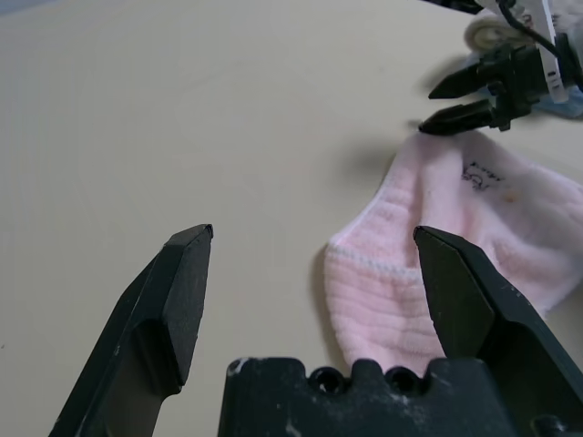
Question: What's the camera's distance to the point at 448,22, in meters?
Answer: roughly 0.643 m

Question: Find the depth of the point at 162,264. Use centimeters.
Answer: roughly 9.5 cm

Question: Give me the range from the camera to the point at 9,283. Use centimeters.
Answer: roughly 33.5 cm

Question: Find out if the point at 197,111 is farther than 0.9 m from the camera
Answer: no

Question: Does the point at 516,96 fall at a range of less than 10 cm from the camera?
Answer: no

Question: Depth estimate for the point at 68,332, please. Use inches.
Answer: roughly 11.7 in

